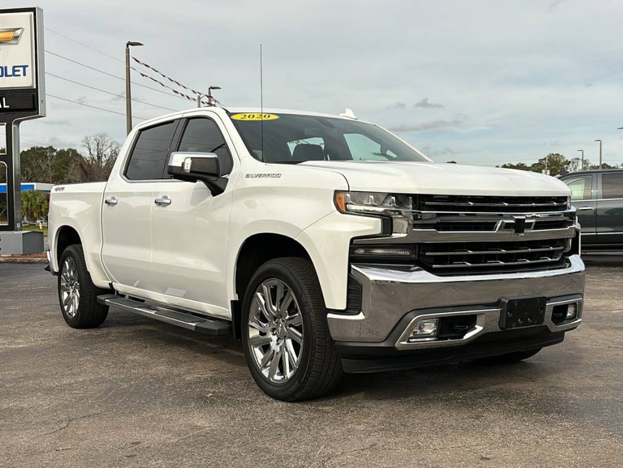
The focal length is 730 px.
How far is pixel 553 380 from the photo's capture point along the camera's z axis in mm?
4952

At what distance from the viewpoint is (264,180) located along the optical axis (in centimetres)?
467

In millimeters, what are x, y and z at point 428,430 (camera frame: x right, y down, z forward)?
(638, 1069, 3953)

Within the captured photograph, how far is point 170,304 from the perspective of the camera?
18.9 feet

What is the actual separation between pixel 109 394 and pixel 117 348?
160cm

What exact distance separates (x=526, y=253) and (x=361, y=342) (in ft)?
4.09

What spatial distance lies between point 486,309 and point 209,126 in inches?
104

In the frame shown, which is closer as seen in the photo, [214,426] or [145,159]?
[214,426]

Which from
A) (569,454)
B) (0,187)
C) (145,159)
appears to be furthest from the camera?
(0,187)

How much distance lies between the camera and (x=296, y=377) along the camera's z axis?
435cm

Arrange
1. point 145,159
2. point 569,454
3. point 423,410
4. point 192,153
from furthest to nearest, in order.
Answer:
point 145,159 → point 192,153 → point 423,410 → point 569,454

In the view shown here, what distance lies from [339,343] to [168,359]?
2207 millimetres

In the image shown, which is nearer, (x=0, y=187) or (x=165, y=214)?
(x=165, y=214)

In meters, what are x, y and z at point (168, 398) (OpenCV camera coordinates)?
(-0.92, 1.05, 4.70)

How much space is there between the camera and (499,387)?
4.80 m

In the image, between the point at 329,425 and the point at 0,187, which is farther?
the point at 0,187

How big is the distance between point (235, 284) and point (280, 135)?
3.86 ft

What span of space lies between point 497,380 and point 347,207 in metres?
1.83

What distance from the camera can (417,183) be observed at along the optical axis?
4.07 m

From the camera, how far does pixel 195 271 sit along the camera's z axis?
5321 millimetres

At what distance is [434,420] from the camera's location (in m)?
4.12

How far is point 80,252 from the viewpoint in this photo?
7.23 meters

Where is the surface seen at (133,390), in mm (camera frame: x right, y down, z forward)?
(-1199, 1049, 4919)
